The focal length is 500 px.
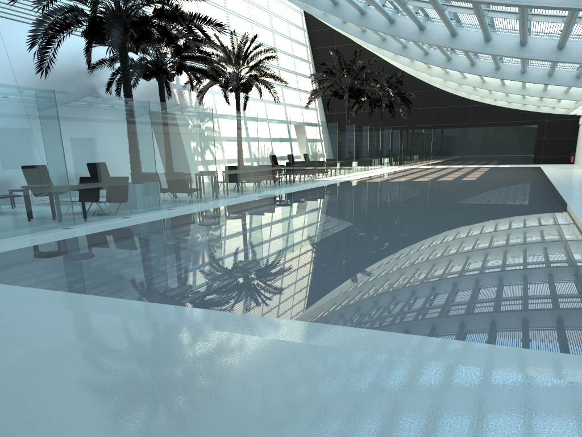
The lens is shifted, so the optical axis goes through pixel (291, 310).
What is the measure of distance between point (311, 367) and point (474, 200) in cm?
1220

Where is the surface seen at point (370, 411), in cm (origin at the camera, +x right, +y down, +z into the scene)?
(45, 57, 280)

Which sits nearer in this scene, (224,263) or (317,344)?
(317,344)

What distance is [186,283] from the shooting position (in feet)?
19.1

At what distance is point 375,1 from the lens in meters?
12.9

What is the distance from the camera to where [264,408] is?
2.86 m

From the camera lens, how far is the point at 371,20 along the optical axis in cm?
1512

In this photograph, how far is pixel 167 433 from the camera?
2.62 m

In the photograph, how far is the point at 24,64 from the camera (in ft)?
54.0

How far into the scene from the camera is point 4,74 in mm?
15783

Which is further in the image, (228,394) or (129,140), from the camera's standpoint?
(129,140)

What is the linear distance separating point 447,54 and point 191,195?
11838 millimetres

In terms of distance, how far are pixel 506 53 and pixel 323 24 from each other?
29.7 m

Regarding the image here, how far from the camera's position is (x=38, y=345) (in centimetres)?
388

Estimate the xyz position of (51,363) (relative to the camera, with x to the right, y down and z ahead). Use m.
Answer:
(-1.71, 0.38, 3.54)

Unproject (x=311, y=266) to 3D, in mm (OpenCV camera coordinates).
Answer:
(273, -588, 6515)

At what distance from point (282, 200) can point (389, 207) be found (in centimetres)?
394

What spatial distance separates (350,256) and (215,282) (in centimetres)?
215

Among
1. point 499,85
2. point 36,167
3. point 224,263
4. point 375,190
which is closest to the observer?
point 224,263

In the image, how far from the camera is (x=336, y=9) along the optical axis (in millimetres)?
15451

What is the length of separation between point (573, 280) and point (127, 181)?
32.1 feet

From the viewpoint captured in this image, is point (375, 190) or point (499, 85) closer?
point (375, 190)

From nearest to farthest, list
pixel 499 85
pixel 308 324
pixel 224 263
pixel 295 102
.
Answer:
pixel 308 324
pixel 224 263
pixel 499 85
pixel 295 102
